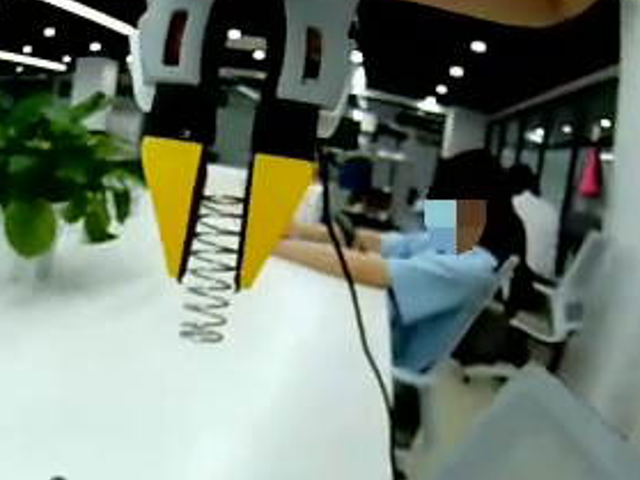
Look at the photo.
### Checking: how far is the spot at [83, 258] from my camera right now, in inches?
32.8 inches

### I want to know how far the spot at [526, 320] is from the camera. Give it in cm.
233.1 centimeters

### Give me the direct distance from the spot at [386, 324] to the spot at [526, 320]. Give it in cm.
178.2 centimeters

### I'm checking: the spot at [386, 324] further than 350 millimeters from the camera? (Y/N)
Y

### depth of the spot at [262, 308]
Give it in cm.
77.7 centimeters

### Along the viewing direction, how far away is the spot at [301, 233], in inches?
50.7 inches

